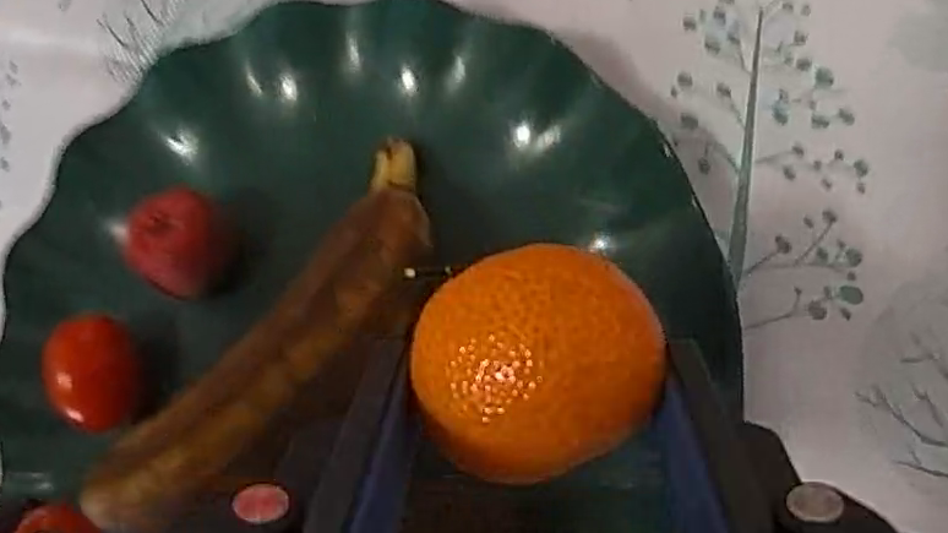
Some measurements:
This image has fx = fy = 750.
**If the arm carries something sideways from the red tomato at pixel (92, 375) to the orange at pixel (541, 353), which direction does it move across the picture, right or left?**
Right.

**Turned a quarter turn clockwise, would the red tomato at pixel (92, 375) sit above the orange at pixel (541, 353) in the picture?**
Yes.

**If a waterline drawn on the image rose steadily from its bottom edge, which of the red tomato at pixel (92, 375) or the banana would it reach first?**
The red tomato.

